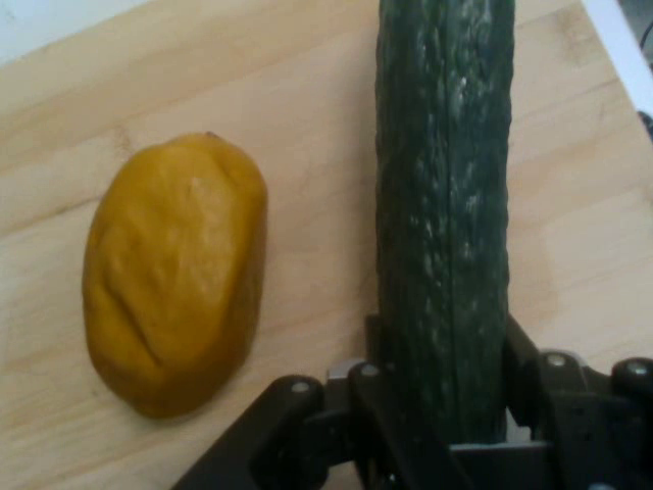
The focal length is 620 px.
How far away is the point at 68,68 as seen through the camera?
9.88 inches

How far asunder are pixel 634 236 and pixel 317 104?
0.123 m

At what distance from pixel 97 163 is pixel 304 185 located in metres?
0.082

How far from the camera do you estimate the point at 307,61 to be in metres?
0.239

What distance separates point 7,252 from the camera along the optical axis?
0.240 m

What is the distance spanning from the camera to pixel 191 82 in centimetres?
24.3

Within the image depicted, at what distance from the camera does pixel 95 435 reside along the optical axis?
225 millimetres

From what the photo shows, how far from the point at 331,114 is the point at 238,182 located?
5.7 centimetres

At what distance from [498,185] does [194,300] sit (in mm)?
94

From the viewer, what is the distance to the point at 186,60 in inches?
9.63

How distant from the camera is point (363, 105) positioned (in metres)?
0.235

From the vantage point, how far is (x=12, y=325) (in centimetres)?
23.5

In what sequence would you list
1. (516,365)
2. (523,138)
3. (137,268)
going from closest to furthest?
(516,365)
(137,268)
(523,138)

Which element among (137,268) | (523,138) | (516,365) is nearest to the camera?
(516,365)

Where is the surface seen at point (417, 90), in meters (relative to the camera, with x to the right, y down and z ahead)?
(0.023, -0.040, 0.159)

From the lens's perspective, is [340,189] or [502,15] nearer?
[502,15]

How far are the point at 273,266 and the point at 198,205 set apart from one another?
4.8 centimetres

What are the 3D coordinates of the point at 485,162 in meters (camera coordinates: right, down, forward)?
(0.040, -0.021, 0.158)

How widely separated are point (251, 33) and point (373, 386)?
168 mm

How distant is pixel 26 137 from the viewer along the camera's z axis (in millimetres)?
248

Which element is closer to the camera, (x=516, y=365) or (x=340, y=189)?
(x=516, y=365)

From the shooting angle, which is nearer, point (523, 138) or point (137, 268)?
point (137, 268)

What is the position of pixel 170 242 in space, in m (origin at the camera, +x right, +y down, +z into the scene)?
(-0.047, -0.001, 0.187)
